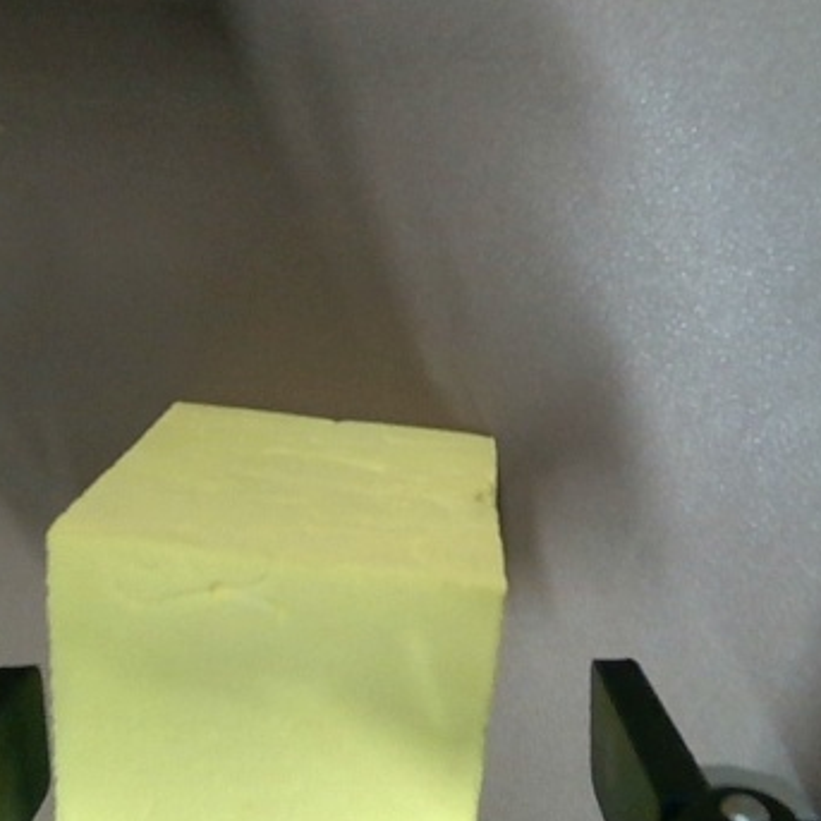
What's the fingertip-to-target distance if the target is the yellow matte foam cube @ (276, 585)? 5 centimeters.
